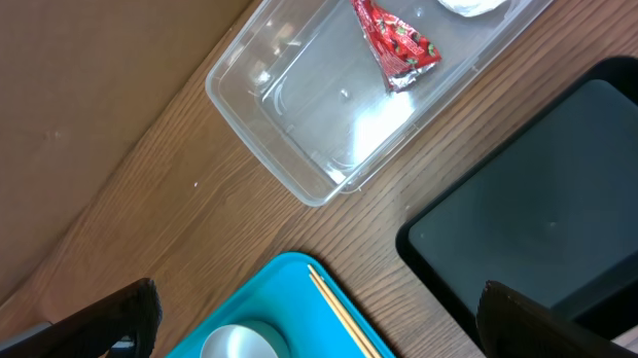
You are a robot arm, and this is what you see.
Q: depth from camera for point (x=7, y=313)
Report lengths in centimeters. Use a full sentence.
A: The range from the camera to point (x=7, y=313) is 62.8 centimeters.
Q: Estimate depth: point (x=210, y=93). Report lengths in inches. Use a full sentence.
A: The depth of point (x=210, y=93) is 14.0 inches.
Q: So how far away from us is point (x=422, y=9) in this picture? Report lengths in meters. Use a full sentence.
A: The camera sees point (x=422, y=9) at a depth of 0.379 meters.
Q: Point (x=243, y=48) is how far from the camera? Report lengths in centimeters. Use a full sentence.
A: Point (x=243, y=48) is at a depth of 35.7 centimeters.
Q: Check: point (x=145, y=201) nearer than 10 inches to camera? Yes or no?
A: No.
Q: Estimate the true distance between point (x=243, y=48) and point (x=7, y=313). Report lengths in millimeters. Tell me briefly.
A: Straight-line distance, point (x=243, y=48) to point (x=7, y=313): 698 millimeters.
